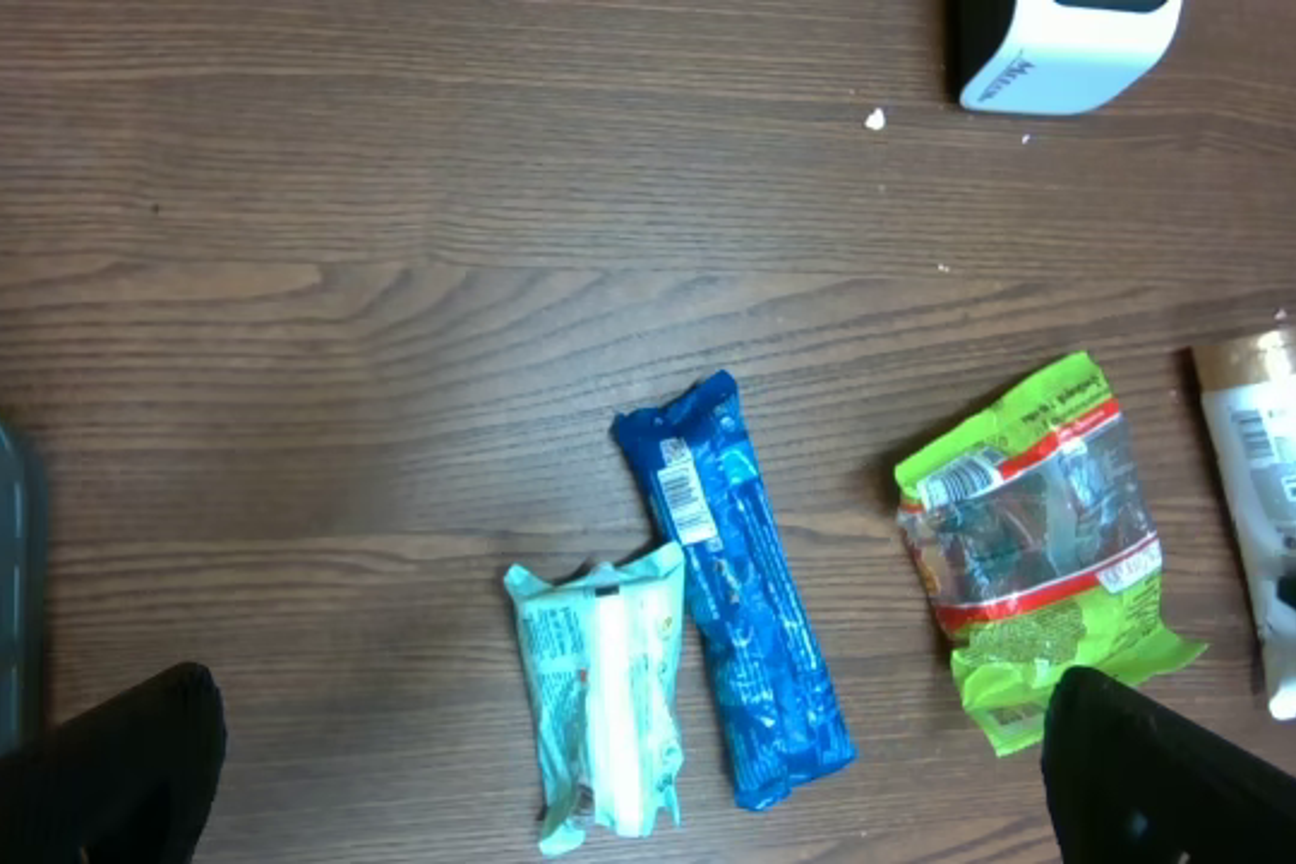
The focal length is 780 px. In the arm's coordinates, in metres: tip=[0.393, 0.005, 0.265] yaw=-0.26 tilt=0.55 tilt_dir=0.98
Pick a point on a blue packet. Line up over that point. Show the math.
Blue packet: pixel (685, 445)
Going straight down, the gripper lands at: (503, 542)
Offset right in the image ≈ 0.079 m
Offset up in the image ≈ 0.046 m
Image right, in the arm's axes = (cos(yaw), sin(yaw)) = (cos(-0.26), sin(-0.26)) = (0.966, -0.257)
Image up, in the arm's axes = (-sin(yaw), cos(yaw)) = (0.257, 0.966)
Move = offset right · image right + offset up · image up = 0.079 · (0.966, -0.257) + 0.046 · (0.257, 0.966) = (0.088, 0.024) m
Target = tip + move = (0.393, 0.005) + (0.088, 0.024) = (0.481, 0.029) m
Distance to move = √(0.088² + 0.024²) = 0.091 m
Lined up before the move (within 0.02 m)? 0.091 ≥ 0.02, so no
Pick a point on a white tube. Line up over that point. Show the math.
White tube: pixel (1261, 387)
Going straight down, the gripper lands at: (503, 542)
Offset right in the image ≈ 0.379 m
Offset up in the image ≈ 0.081 m
Image right, in the arm's axes = (cos(yaw), sin(yaw)) = (cos(-0.26), sin(-0.26)) = (0.966, -0.257)
Image up, in the arm's axes = (-sin(yaw), cos(yaw)) = (0.257, 0.966)
Move = offset right · image right + offset up · image up = 0.379 · (0.966, -0.257) + 0.081 · (0.257, 0.966) = (0.387, -0.019) m
Target = tip + move = (0.393, 0.005) + (0.387, -0.019) = (0.780, -0.014) m
Distance to move = √(0.387² + (-0.019)²) = 0.387 m
Lined up before the move (within 0.02 m)? 0.387 ≥ 0.02, so no
